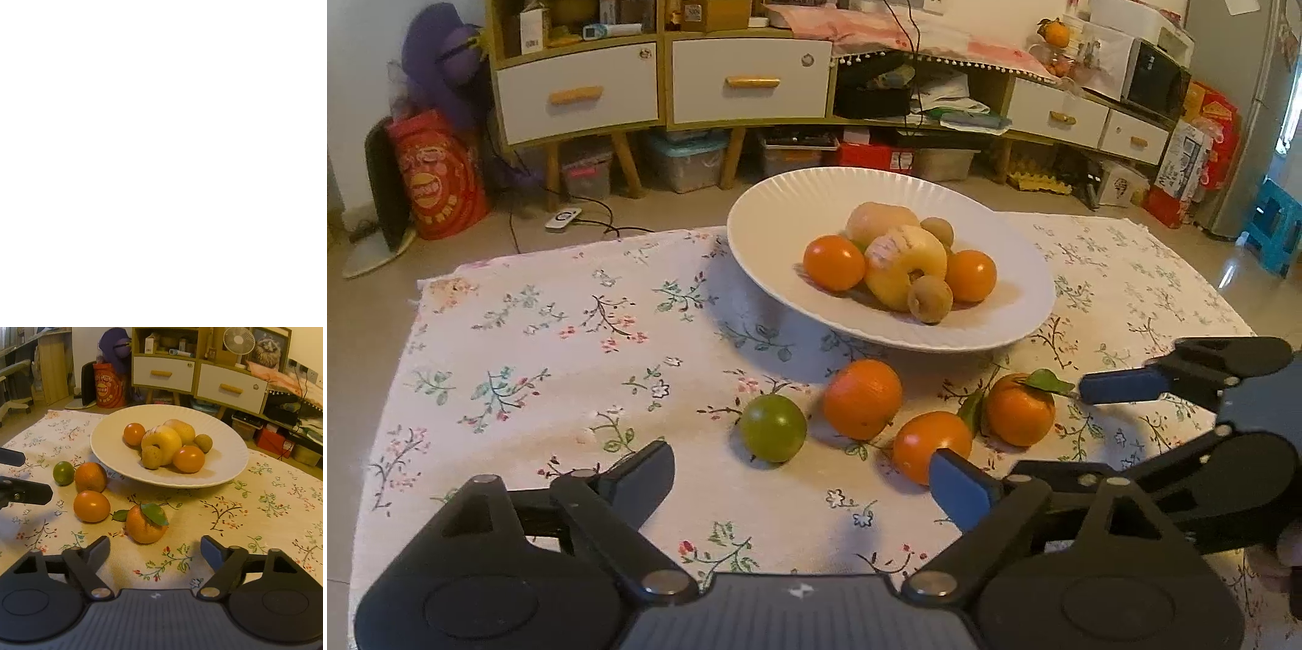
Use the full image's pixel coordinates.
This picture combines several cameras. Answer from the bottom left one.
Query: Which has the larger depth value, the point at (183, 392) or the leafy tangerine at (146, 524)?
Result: point at (183, 392)
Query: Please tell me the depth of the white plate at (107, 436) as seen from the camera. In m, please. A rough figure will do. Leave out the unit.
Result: 0.24
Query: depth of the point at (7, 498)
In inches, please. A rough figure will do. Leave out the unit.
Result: 4
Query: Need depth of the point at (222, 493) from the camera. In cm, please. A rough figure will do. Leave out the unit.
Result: 22
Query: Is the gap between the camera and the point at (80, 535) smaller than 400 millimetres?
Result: Yes.
